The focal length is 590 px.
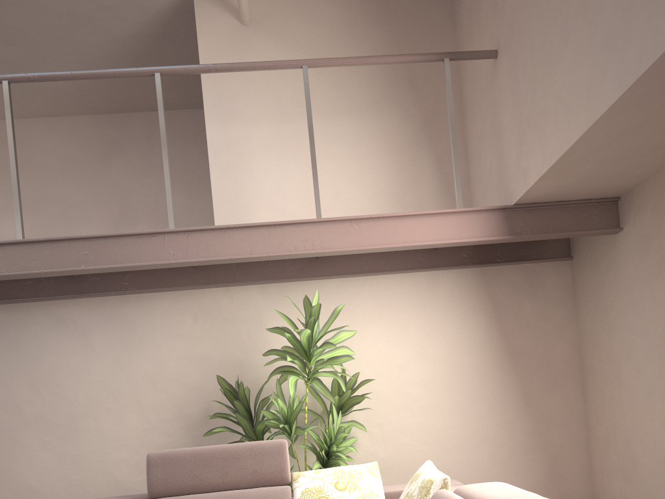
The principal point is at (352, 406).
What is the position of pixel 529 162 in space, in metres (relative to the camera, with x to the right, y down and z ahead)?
(1.00, -1.37, 3.31)

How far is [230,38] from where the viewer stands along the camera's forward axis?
432cm

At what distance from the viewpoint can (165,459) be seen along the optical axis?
327 centimetres

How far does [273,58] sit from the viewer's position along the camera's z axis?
4.34 meters

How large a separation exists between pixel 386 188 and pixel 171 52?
2.37m

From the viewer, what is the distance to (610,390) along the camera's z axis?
3990mm

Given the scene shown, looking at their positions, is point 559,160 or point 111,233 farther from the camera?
point 111,233

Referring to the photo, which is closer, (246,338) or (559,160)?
(559,160)

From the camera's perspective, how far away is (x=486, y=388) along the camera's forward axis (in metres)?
4.34

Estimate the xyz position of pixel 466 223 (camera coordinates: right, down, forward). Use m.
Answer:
(0.70, -1.12, 3.61)

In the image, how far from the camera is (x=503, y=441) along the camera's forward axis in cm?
434

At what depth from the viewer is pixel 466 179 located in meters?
4.43

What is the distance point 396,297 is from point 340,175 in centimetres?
100

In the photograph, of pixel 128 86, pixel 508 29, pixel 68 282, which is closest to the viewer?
pixel 508 29

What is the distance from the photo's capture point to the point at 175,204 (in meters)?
5.97

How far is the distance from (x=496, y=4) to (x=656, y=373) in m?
2.43

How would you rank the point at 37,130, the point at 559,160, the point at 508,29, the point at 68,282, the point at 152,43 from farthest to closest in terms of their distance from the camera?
the point at 37,130 > the point at 152,43 > the point at 68,282 > the point at 508,29 > the point at 559,160

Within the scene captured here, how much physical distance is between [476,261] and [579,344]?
3.23 ft

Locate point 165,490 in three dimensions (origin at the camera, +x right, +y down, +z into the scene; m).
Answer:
(-1.02, 0.46, 3.23)

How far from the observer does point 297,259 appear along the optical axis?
423 centimetres

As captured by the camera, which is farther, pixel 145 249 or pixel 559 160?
pixel 145 249

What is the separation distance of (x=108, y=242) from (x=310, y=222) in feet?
3.92

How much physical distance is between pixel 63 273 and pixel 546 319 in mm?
3270
